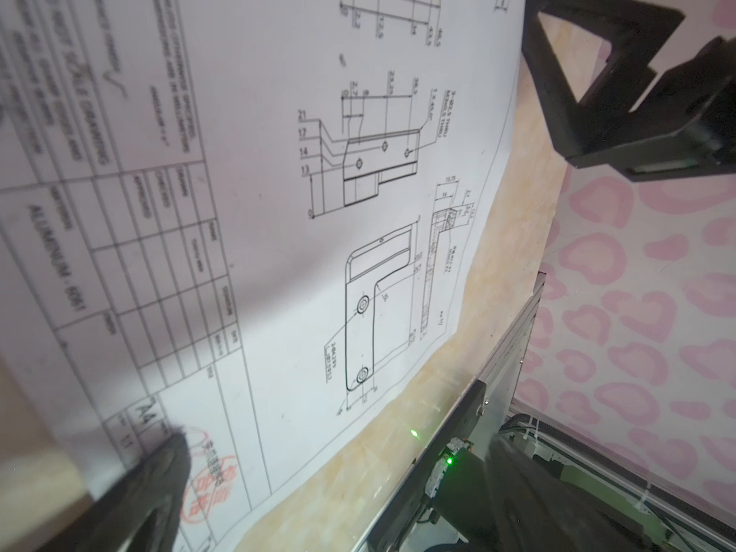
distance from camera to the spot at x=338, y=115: 3.6 inches.
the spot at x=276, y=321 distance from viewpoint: 3.9 inches.
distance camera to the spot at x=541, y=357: 23.1 inches.
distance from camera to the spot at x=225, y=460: 3.9 inches.
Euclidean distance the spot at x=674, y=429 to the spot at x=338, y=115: 25.9 inches.
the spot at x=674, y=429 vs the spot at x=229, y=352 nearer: The spot at x=229, y=352.
